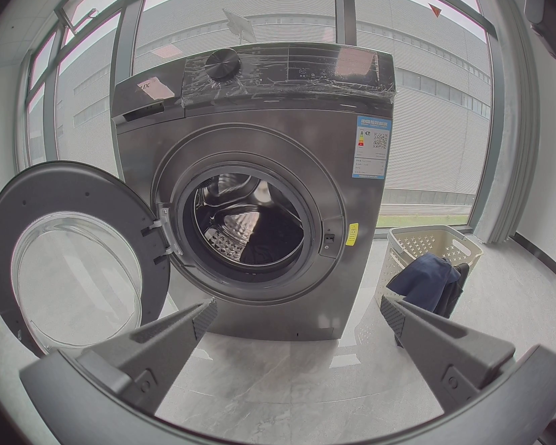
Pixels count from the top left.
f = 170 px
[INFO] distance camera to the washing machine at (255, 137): 28 centimetres
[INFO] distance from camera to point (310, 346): 56 centimetres
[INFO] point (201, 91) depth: 24 centimetres
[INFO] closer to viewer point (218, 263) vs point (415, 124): Point (218, 263)
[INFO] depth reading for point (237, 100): 25 centimetres
